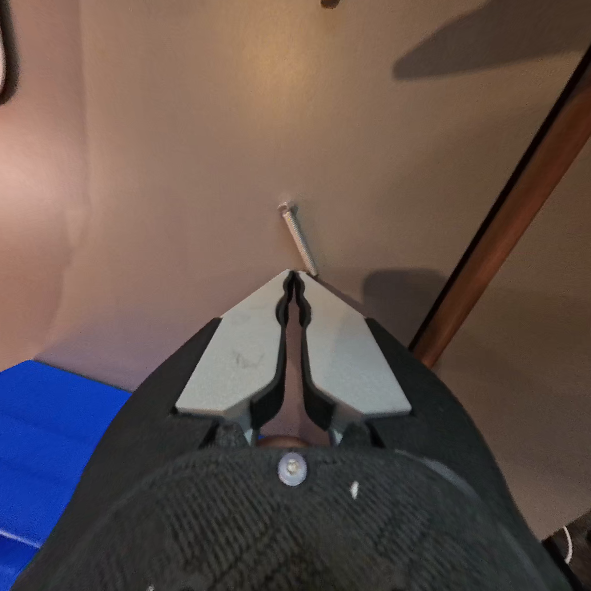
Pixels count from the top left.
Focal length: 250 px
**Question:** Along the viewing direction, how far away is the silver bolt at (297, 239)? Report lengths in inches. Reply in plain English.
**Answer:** Looks like 5.6 in.

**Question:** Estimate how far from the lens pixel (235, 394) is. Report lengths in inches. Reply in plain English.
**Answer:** Close to 2.7 in.

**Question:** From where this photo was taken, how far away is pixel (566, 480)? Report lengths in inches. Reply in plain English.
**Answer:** It's about 7.1 in away.

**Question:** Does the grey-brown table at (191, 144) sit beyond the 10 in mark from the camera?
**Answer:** no

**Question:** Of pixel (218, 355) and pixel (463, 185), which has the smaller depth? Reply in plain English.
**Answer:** Pixel (218, 355).

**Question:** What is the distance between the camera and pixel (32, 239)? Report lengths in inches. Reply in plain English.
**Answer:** It's roughly 7.1 in from the lens.

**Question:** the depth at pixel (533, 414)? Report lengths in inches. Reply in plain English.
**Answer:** About 6.5 in from the camera.

